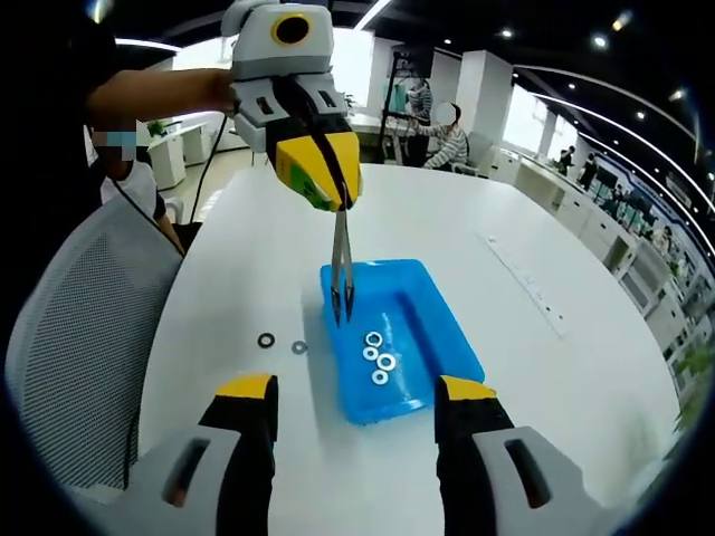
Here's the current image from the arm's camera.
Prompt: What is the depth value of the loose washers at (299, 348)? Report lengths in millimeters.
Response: 234

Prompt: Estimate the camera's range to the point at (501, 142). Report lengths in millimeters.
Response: 3383

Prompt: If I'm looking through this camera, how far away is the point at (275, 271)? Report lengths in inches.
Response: 12.5

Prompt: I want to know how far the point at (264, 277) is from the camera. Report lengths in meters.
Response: 0.306

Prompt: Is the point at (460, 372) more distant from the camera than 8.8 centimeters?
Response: yes

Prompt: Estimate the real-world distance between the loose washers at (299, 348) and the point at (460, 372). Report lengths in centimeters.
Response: 16.4

